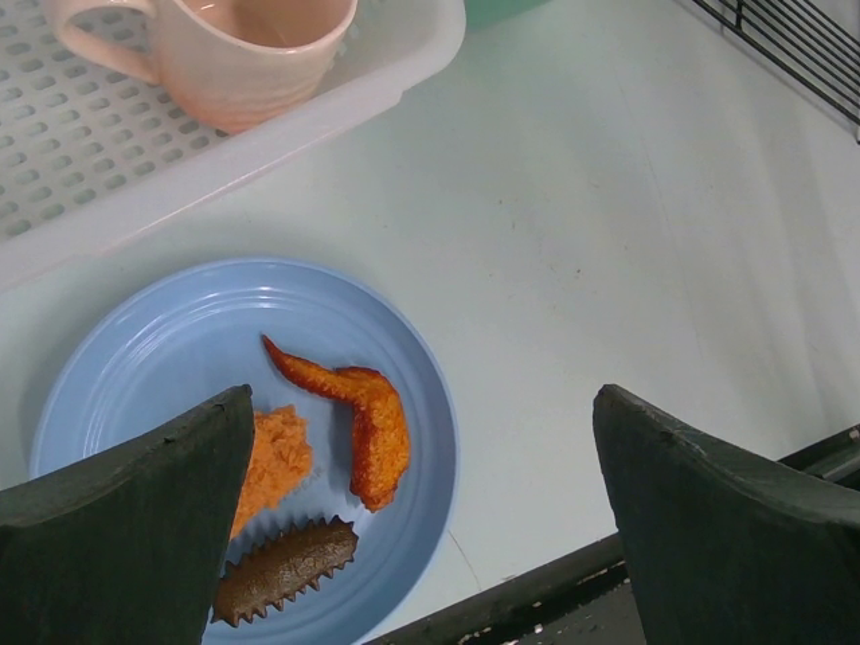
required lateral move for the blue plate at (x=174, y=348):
Left.
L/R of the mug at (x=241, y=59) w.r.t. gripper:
Left.
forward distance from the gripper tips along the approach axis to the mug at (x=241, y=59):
155 millimetres.
